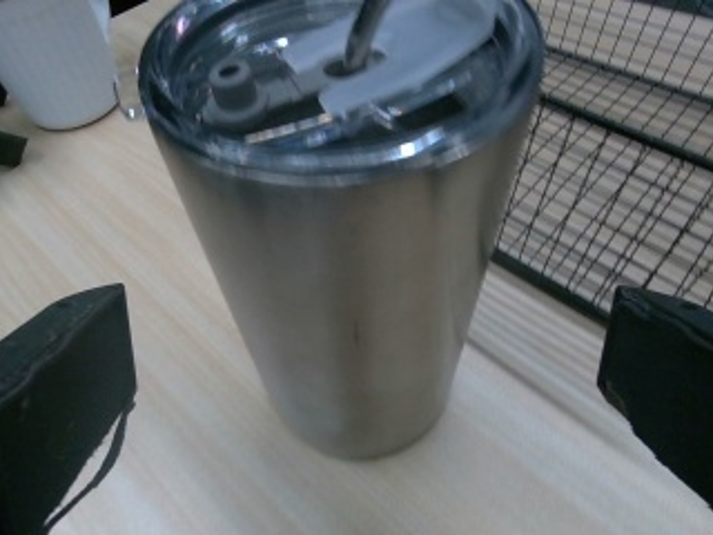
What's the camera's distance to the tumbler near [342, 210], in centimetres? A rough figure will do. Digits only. 10
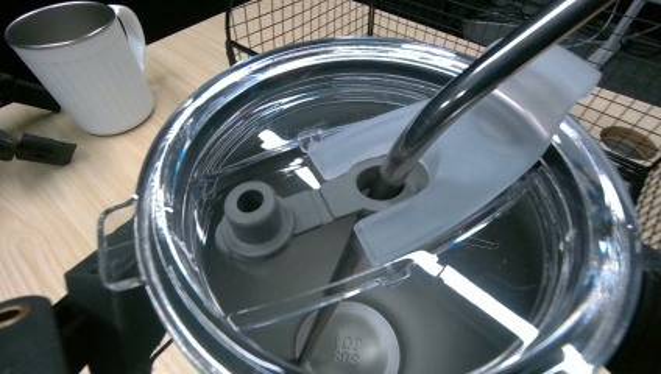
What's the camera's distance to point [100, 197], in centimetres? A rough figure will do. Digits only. 30
